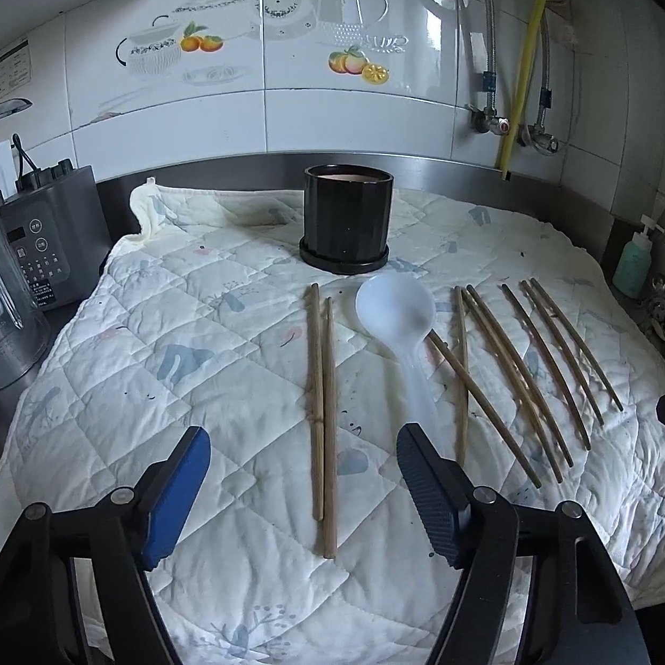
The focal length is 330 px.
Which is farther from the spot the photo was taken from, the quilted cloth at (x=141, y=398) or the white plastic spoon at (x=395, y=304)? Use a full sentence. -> Given the quilted cloth at (x=141, y=398) and the white plastic spoon at (x=395, y=304), the farther one from the lens is the white plastic spoon.
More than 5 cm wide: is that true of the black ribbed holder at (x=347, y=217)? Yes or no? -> Yes.
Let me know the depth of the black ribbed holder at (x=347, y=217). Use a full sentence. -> Along the camera's viewing axis, the black ribbed holder at (x=347, y=217) is 33.5 cm out.
